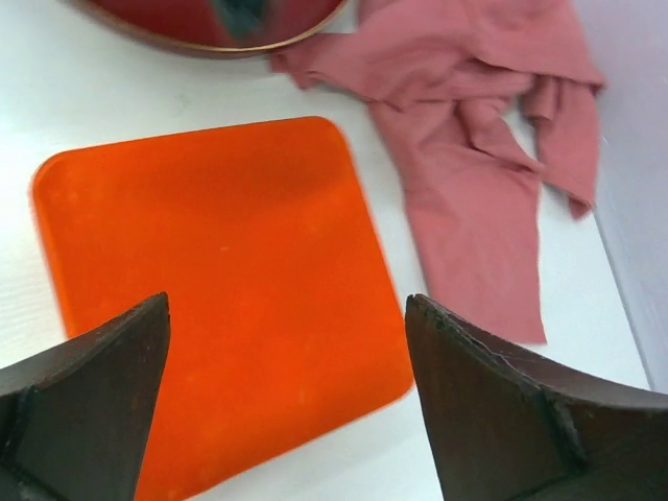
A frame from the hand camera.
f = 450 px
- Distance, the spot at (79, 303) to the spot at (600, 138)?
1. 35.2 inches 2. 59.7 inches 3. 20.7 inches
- 3
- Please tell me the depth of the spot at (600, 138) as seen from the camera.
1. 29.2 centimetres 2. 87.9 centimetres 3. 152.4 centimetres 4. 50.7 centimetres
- 4
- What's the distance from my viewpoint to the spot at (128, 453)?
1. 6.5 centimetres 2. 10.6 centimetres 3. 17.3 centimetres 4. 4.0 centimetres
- 2
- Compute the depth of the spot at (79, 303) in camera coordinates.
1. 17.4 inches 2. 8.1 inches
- 2
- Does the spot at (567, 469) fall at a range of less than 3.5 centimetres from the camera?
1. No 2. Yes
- 1
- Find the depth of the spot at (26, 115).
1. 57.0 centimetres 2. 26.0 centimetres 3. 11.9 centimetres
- 2
